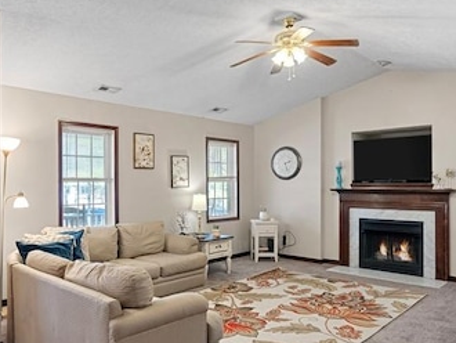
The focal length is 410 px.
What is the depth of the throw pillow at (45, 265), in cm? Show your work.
Opposite edges: (26, 256), (66, 269)
Actual size ≈ 32.0 cm
Apparent size = sqrt((66 - 26)^2 + (269 - 256)^2) = 42 px
Distance = focal length * actual size / apparent size = 410 * 32.0 / 42 = 312.4 cm
